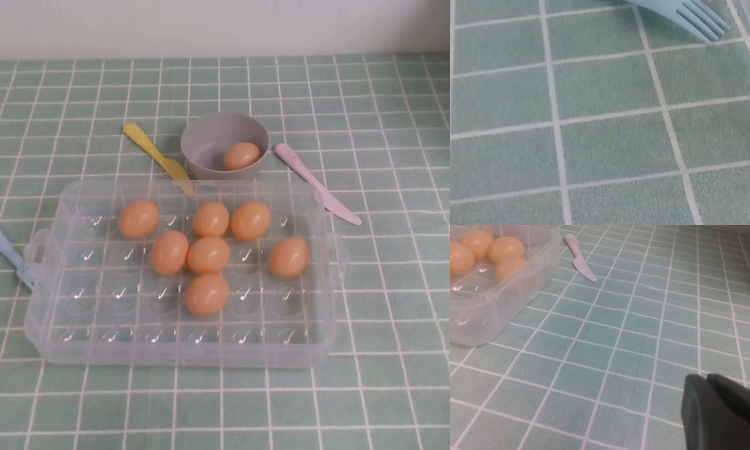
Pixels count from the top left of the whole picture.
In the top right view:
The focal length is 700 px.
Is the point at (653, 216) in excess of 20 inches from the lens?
nope

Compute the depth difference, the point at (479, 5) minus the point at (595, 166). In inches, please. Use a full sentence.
The point at (479, 5) is farther from the camera than the point at (595, 166) by 3.4 inches.

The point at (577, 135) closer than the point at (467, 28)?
yep

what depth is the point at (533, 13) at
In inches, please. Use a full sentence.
The image puts the point at (533, 13) at a depth of 14.1 inches.

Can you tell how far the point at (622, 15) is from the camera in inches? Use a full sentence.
From where the picture was taken, the point at (622, 15) is about 13.9 inches away.

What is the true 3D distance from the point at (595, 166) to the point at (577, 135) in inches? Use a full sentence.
The segment joining the point at (595, 166) and the point at (577, 135) has a length of 0.8 inches.

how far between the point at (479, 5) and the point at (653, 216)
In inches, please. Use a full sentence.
The Euclidean distance from the point at (479, 5) to the point at (653, 216) measures 6.5 inches.

